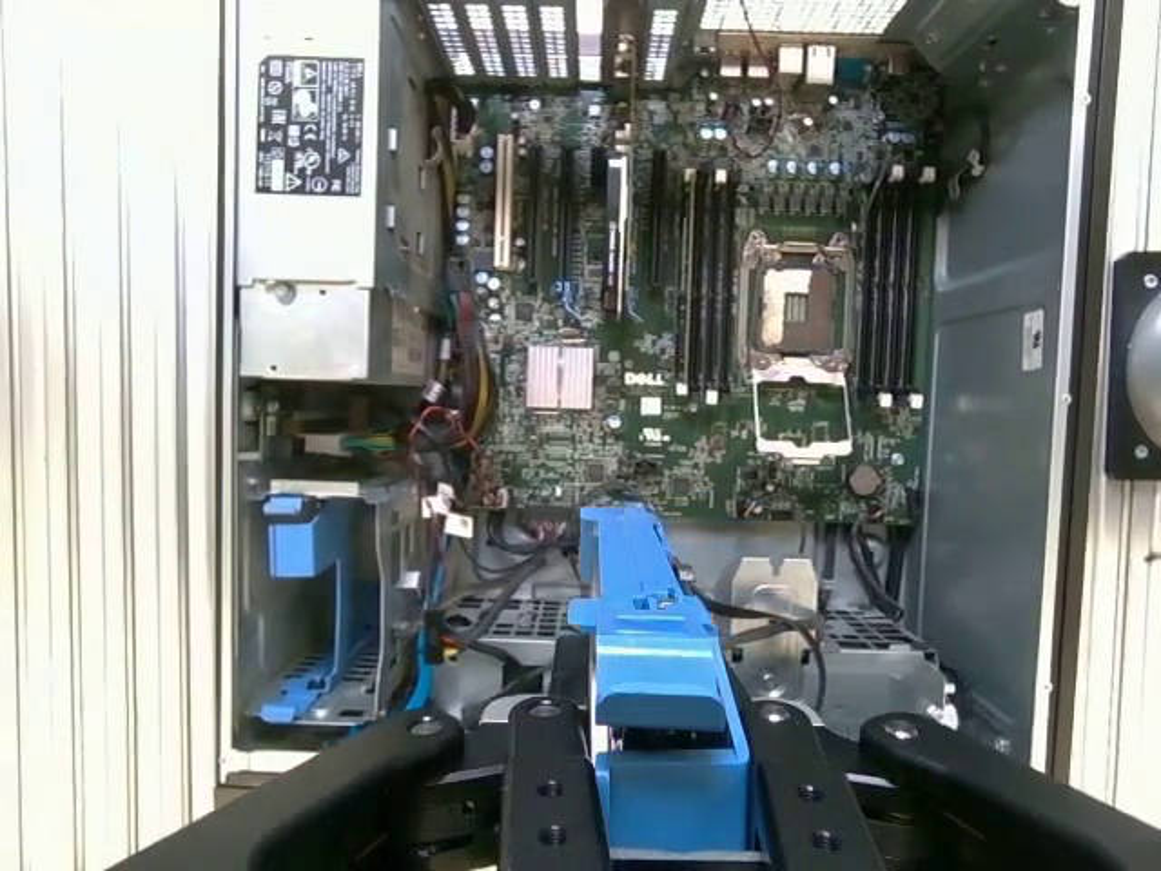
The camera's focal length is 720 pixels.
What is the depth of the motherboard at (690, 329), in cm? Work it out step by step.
True span ≈ 29.3 cm
Edges: (685, 515), (698, 80)
Span in the image = √((698 - 685)² + (515 - 80)²) = 435 px
Depth = focal length · true span / span in the image = 720 · 29.3 / 435 = 48.5 cm
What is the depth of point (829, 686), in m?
0.414
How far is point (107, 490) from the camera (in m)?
0.525
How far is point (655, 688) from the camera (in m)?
0.109
